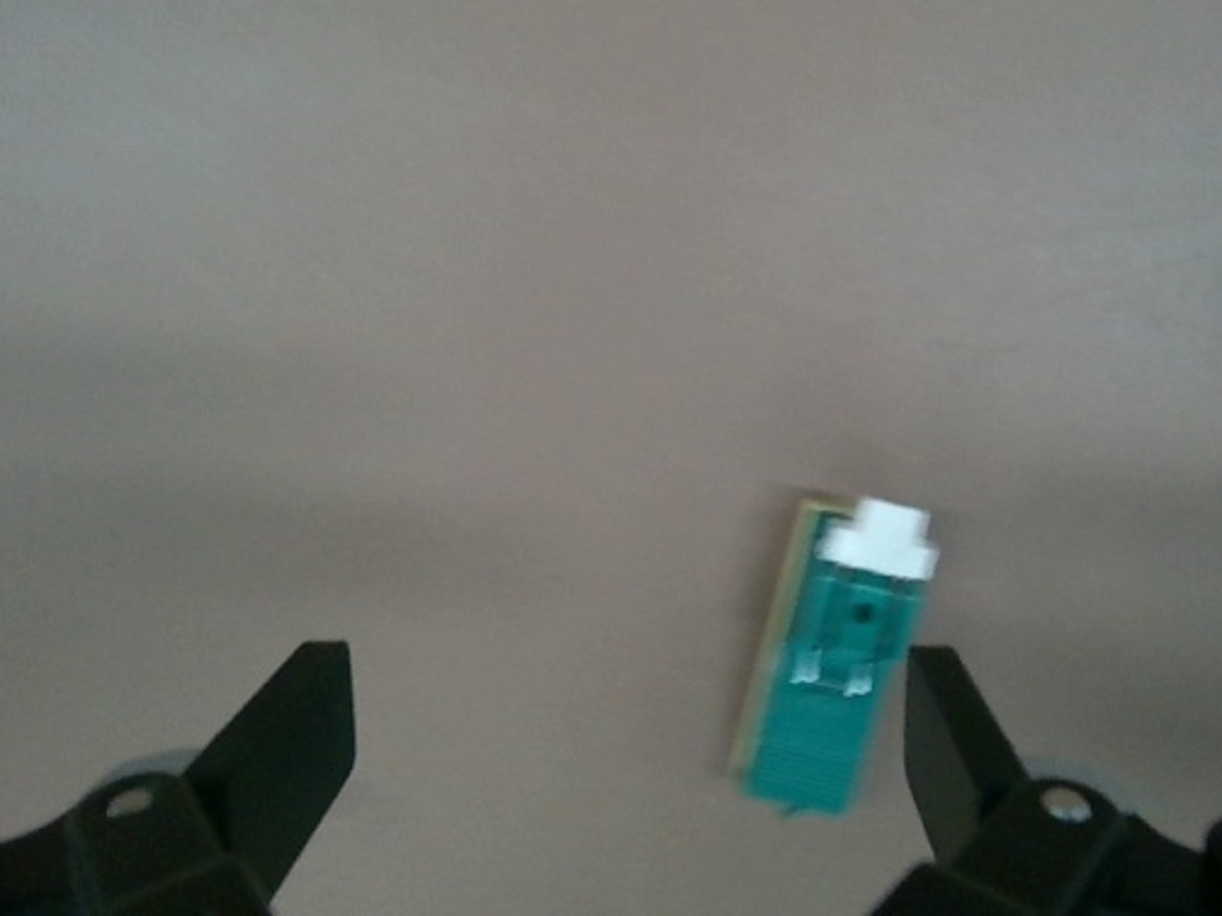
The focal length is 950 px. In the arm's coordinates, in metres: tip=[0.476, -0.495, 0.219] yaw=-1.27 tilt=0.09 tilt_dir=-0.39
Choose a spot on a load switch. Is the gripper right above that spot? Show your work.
Load switch: pixel (839, 688)
Where the gripper would land: (633, 483)
Error right in the picture ≈ 0.078 m
Error up in the picture ≈ -0.078 m
Picture right, in the arm's axes = (cos(yaw), sin(yaw)) = (cos(-1.27), sin(-1.27)) = (0.296, -0.955)
Picture up, in the arm's axes = (-sin(yaw), cos(yaw)) = (0.955, 0.296)
Move = error right × picture right + error up × picture up = 0.078 × (0.296, -0.955) + (-0.078) × (0.955, 0.296) = (-0.051, -0.098) m
New position = tip + move = (0.476, -0.495) + (-0.051, -0.098) = (0.425, -0.593) m
Distance to move = √((-0.051)² + (-0.098)²) = 0.110 m
Lined up (within 0.02 m)? 0.110 ≥ 0.02, so no
